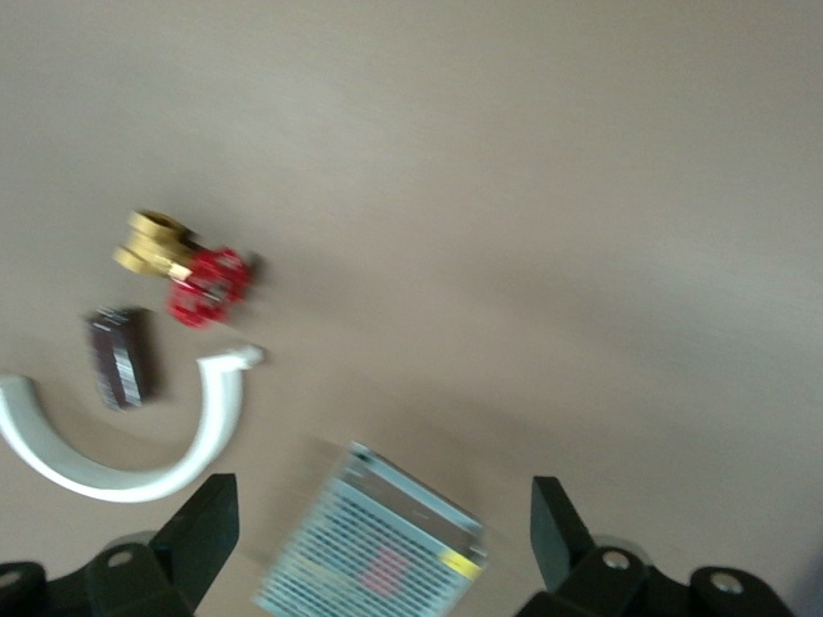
Suppose the red valve near [201, 298] gets packed so it sits right over the white curved clip near [32, 437]. In the photo, does the red valve near [201, 298] move right or left?
left
Which way would you flick the white curved clip near [32, 437], left or right from the camera's view, to widen its gap to the red valve near [201, 298]?
left
If objects were handed over in order from the top of the image to the bottom, which of the white curved clip near [32, 437] or the red valve near [201, 298] would be handed over last?
the white curved clip
